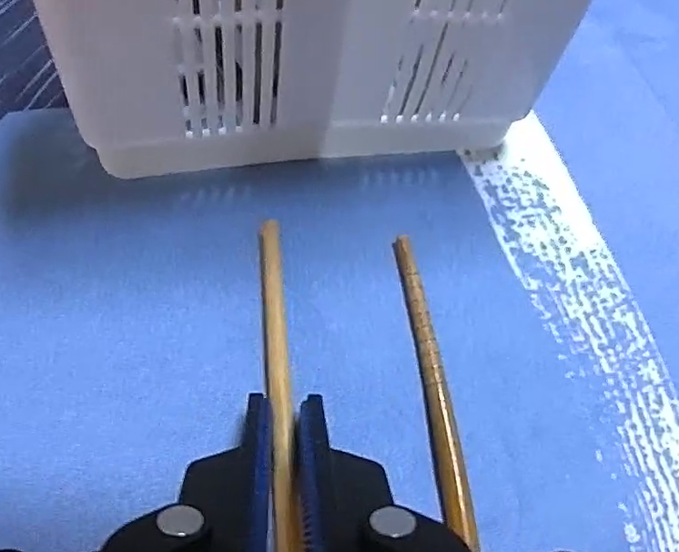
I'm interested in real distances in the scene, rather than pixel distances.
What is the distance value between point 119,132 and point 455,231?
3.90 inches

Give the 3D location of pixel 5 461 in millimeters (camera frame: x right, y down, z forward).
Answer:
(-82, 47, 116)

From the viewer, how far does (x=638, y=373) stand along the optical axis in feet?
0.499

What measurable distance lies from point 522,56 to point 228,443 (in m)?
0.125

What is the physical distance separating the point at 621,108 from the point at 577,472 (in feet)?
0.483

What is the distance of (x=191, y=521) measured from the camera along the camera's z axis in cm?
7.7

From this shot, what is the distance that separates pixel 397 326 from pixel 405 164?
0.054 m

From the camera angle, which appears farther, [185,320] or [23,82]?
[23,82]

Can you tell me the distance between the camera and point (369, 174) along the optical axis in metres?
0.169

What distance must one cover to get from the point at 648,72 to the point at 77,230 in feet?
0.807

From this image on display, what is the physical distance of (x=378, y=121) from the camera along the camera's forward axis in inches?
6.01

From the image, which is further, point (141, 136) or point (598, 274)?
point (598, 274)

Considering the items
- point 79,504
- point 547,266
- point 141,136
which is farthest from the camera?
point 547,266

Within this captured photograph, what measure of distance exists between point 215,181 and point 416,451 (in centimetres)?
9.4

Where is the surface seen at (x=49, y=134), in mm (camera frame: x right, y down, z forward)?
(-93, -46, 160)

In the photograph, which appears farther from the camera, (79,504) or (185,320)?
(185,320)

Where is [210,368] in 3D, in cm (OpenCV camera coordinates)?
(-3.2, 2.3, 13.6)

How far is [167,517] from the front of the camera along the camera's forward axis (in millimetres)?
78

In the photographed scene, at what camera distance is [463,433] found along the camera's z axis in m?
0.138

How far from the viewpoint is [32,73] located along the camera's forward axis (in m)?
0.171

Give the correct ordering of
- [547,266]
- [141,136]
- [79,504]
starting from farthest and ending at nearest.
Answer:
[547,266], [141,136], [79,504]

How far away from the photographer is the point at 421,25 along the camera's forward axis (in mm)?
122

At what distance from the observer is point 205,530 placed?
0.249 feet
